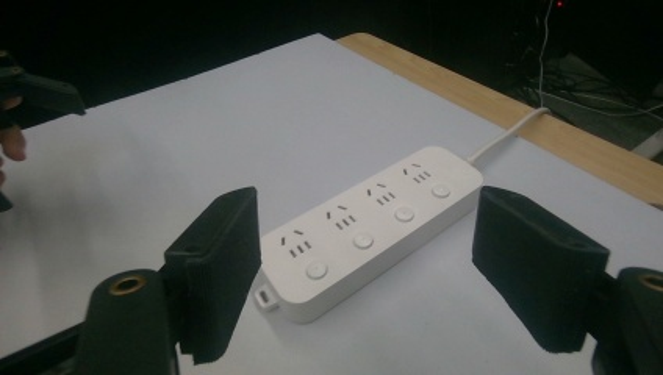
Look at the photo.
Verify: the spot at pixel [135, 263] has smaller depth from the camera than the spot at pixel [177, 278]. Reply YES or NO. NO
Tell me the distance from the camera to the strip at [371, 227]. Around 0.263 m
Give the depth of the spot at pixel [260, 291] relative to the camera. Around 0.254 m
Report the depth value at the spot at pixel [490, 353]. Around 0.224 m
